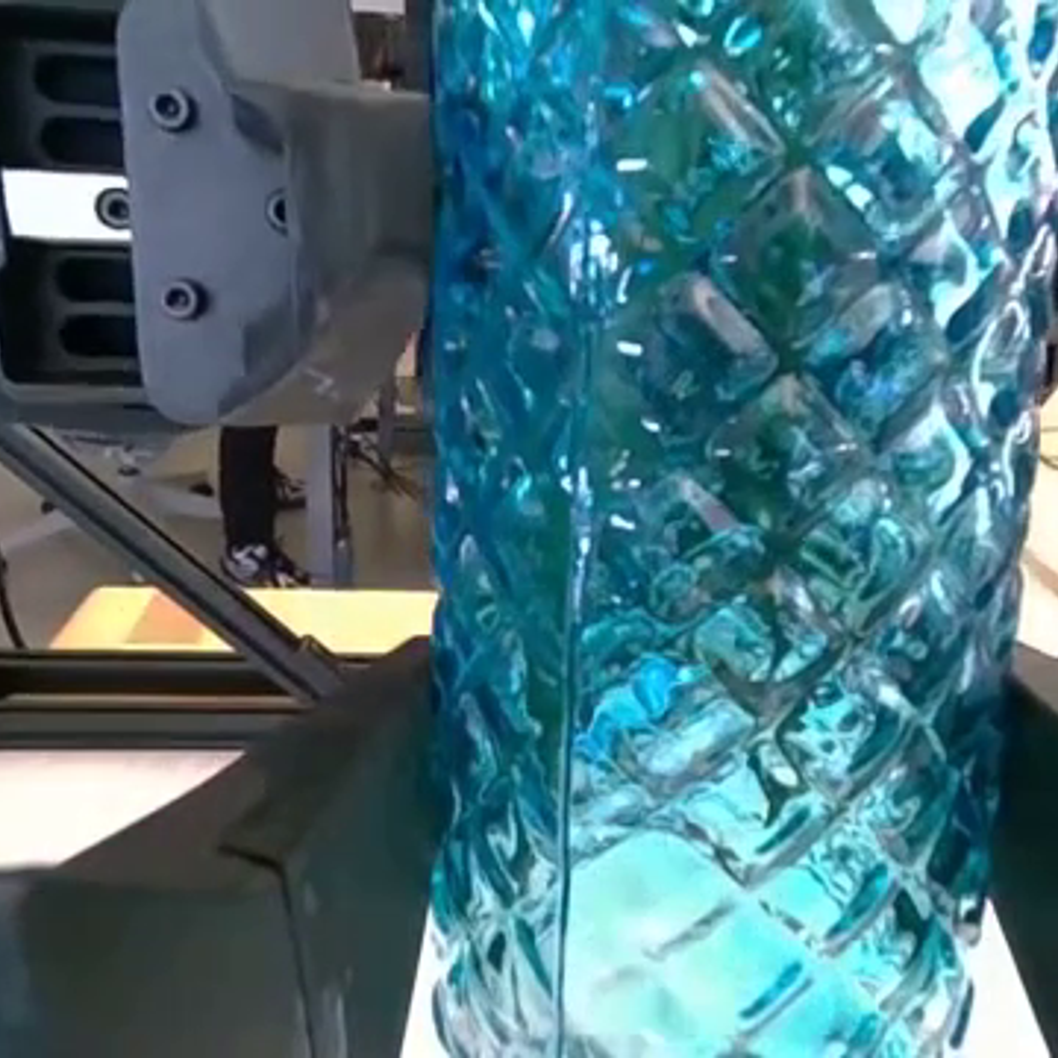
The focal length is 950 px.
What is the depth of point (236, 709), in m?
0.541
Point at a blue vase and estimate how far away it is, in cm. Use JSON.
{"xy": [747, 221], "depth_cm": 6.7}
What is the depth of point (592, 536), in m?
0.073
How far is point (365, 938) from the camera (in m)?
0.076
